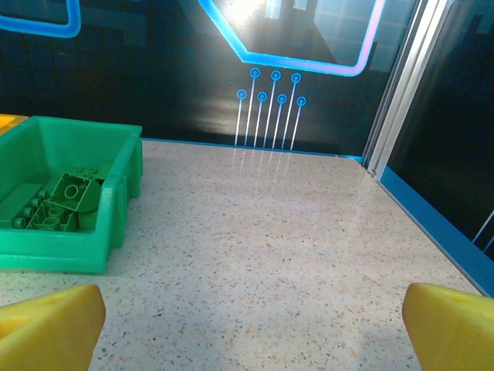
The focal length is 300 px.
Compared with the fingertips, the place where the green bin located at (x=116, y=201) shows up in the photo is higher.
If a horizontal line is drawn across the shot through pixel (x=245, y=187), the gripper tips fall below it.
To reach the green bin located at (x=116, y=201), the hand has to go left.
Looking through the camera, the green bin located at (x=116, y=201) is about 254 mm away.
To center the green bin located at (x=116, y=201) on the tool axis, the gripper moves 113 mm to the left and 50 mm down.
